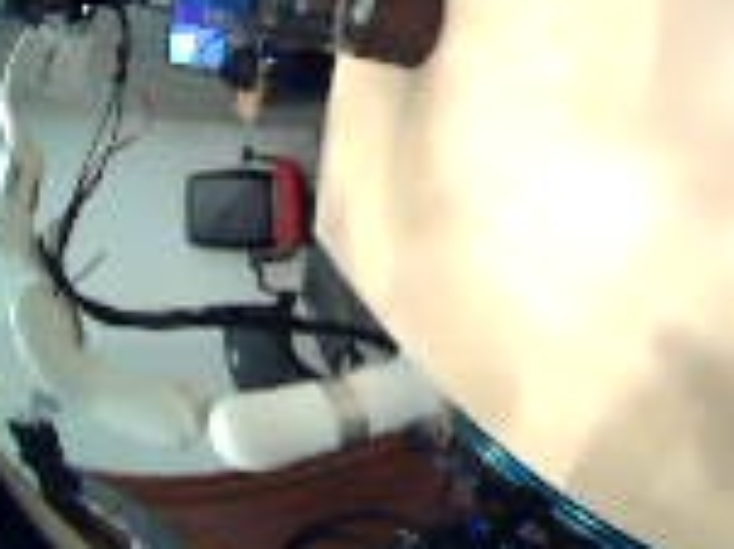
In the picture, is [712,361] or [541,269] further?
[541,269]

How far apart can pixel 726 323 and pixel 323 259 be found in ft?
5.259

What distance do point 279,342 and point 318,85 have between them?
56.56 inches

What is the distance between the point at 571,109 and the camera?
21.7cm

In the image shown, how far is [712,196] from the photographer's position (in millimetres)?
142

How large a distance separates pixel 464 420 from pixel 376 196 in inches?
13.16

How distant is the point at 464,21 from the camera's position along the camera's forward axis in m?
0.309

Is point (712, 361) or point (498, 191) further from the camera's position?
point (498, 191)

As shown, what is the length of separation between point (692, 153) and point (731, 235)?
0.056 m

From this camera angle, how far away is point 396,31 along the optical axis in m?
0.337

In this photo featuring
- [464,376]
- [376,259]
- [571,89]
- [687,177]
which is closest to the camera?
[687,177]

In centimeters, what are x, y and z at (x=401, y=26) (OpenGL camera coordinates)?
(1.6, 25.2, -33.3)

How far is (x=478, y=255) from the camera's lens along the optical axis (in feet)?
1.149

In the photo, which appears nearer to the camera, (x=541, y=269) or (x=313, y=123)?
(x=541, y=269)

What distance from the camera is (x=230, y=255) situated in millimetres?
2319

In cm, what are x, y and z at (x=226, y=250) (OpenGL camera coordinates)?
(-82.4, 8.9, -229.9)

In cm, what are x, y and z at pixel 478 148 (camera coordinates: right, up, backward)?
(10.0, 11.5, -32.1)

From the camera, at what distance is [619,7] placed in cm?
15.5

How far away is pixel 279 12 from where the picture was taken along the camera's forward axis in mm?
304

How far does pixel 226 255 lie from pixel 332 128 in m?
1.796

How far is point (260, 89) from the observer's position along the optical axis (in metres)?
1.258

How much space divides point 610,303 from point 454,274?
0.182 metres

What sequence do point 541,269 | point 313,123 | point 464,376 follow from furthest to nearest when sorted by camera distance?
1. point 313,123
2. point 464,376
3. point 541,269
